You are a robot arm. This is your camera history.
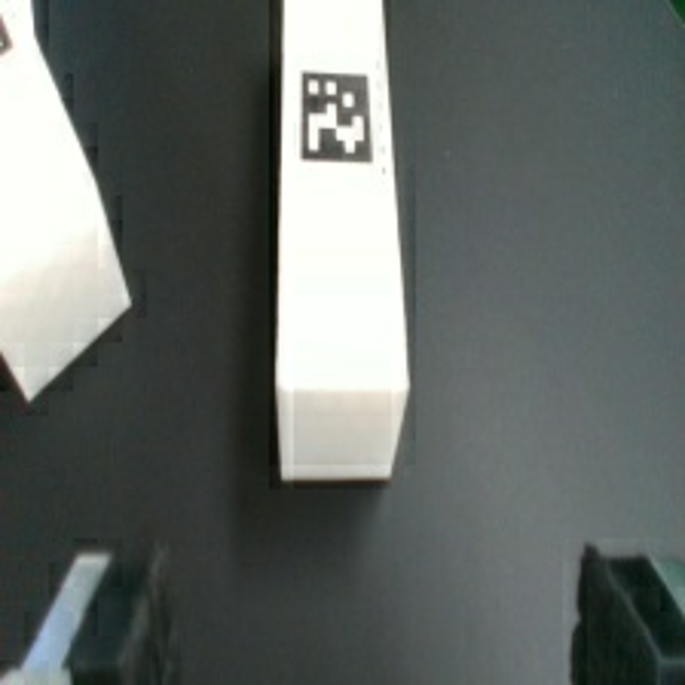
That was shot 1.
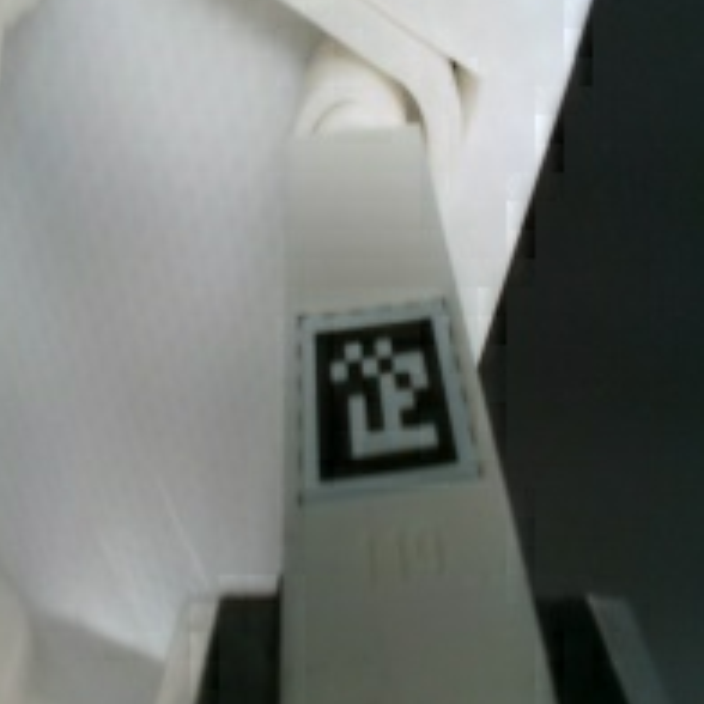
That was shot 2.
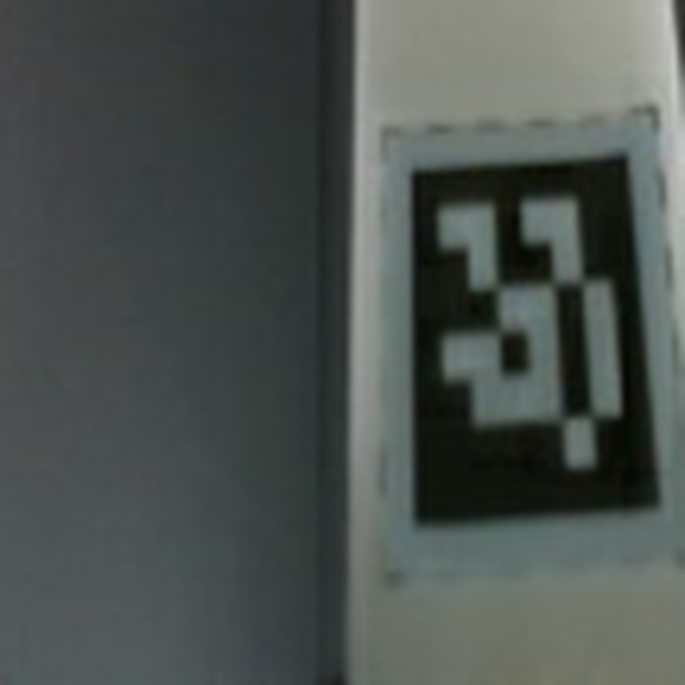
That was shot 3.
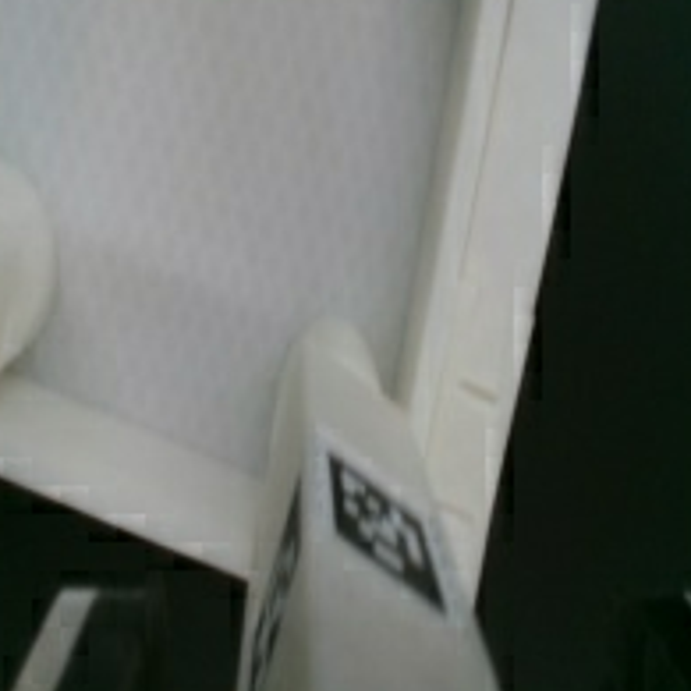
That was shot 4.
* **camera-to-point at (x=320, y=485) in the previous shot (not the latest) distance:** 39.2 cm
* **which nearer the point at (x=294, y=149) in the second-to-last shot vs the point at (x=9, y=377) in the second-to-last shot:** the point at (x=294, y=149) in the second-to-last shot
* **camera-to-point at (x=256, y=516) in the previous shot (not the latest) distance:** 40.4 cm
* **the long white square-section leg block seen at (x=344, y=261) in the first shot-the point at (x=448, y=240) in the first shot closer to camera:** the long white square-section leg block seen at (x=344, y=261) in the first shot
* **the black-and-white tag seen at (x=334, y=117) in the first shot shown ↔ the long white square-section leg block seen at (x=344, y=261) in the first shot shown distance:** 2.9 cm
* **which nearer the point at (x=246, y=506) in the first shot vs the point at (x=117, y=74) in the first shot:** the point at (x=246, y=506) in the first shot
